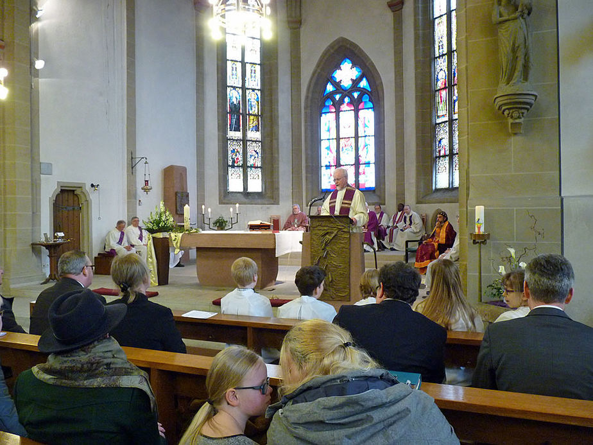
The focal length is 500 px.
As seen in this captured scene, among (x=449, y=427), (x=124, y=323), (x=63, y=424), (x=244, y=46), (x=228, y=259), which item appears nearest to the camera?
(x=449, y=427)

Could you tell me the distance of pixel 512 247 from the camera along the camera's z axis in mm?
5691

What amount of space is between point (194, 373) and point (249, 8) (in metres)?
5.88

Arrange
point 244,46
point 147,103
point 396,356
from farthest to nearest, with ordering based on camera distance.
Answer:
point 244,46 → point 147,103 → point 396,356

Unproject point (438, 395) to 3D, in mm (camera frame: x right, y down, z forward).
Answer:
(518, 630, 1839)

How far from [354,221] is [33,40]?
7162 mm

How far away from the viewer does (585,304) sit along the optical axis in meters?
5.32

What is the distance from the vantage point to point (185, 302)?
21.8 ft

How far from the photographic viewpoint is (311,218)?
6250 millimetres

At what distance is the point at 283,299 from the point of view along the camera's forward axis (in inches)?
250

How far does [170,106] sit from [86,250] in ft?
14.4

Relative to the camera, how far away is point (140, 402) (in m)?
1.74

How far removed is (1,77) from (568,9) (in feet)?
25.8

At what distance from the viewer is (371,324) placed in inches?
91.7

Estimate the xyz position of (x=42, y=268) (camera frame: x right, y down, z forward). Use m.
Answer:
(-4.72, 0.84, 9.34)

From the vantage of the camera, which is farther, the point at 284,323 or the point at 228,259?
the point at 228,259

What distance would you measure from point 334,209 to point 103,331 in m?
5.20

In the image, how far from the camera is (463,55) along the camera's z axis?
6516 millimetres

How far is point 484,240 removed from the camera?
18.8 ft

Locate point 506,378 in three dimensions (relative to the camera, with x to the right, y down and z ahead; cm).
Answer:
(85, 63, 203)

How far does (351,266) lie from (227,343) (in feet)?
8.90

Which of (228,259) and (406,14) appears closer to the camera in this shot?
(228,259)

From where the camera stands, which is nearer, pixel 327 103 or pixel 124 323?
pixel 124 323
